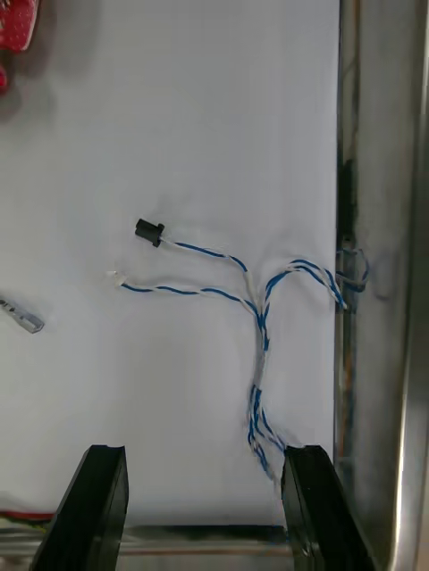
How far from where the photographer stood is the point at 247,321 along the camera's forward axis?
0.149 m

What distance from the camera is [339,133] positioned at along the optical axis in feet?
0.424

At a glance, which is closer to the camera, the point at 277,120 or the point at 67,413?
the point at 277,120

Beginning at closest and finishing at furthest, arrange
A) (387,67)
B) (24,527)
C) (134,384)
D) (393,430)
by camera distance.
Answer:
1. (387,67)
2. (393,430)
3. (134,384)
4. (24,527)

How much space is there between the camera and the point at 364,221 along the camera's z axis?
0.425 feet

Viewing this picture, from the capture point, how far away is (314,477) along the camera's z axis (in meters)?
0.087

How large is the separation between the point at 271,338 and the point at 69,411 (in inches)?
3.92

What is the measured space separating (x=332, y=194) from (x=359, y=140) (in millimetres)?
21

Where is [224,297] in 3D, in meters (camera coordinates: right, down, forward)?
(0.007, 0.005, 0.147)

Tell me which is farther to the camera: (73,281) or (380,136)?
(73,281)

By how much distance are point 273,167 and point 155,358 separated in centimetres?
9.3

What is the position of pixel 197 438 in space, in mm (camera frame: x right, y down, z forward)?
(-5, 72, 165)

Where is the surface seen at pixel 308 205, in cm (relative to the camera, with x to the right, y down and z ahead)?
(3.9, -3.1, 13.6)

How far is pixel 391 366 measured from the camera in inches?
5.03

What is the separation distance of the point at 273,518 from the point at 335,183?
0.162 m

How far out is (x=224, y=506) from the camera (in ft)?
0.573

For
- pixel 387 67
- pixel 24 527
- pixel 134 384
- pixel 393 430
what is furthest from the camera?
pixel 24 527

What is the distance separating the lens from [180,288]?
14.7cm

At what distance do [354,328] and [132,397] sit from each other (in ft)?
0.331

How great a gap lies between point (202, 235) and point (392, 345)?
81 millimetres

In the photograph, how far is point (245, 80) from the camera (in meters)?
0.126

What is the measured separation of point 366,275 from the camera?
13.2cm
